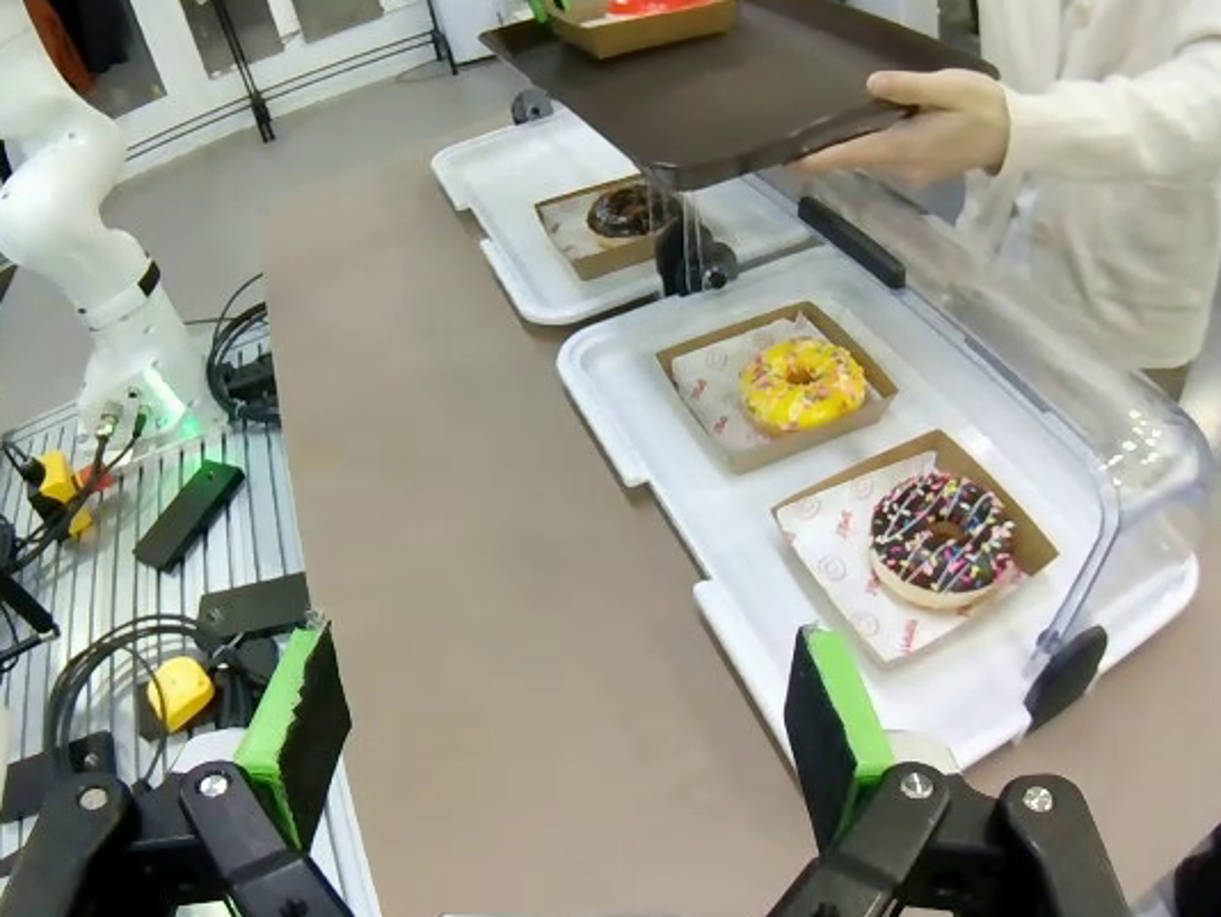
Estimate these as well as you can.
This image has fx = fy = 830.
how wide would u say the yellow donut at pixel x=808, y=383 is
I need it in inches. Digits only. 3.6
Give me the range from the camera to the yellow donut at pixel x=808, y=383. I need it in inches. Digits only. 23.2
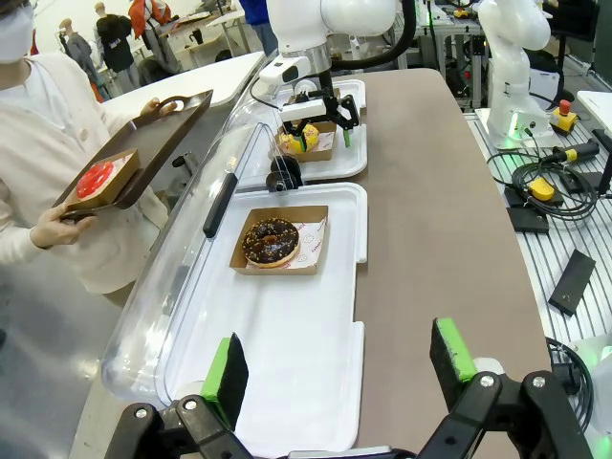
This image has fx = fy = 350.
how wide would u say the chocolate donut is
I need it in inches. Digits only. 3.6
Give me the range from the camera to the chocolate donut. I need it in inches. Digits only. 21.4
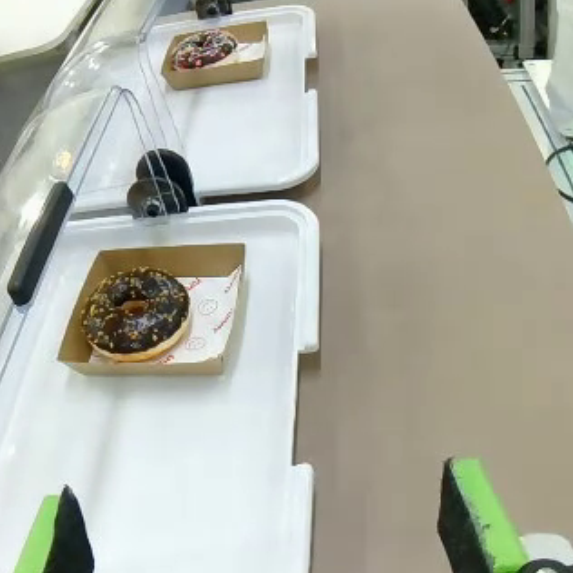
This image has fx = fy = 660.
Give me the range from the camera to the chocolate donut at pixel x=136, y=309. I need it in inches. Digits only. 21.7
